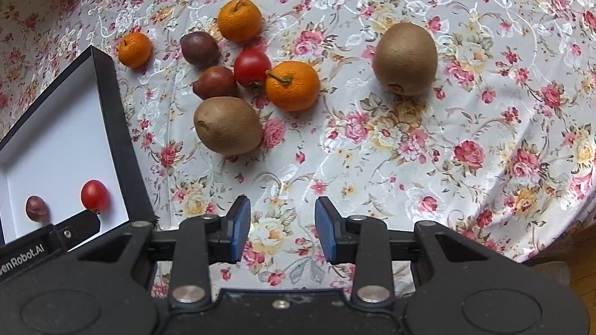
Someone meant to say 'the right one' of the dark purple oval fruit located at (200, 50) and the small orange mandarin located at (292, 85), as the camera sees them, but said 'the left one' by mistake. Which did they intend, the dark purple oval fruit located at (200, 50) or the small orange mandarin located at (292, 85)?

The small orange mandarin

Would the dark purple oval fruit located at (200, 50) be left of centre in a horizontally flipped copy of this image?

No

